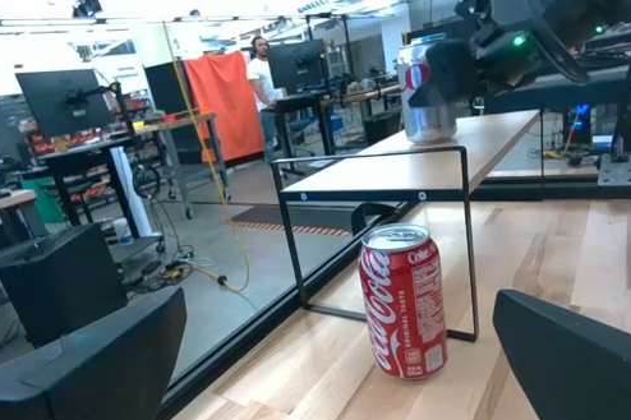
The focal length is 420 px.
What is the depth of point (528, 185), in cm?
66.8
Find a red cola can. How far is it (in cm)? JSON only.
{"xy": [400, 272], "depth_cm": 31.0}
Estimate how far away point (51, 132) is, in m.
2.685
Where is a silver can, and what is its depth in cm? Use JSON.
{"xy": [429, 120], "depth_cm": 55.5}
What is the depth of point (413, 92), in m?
0.508
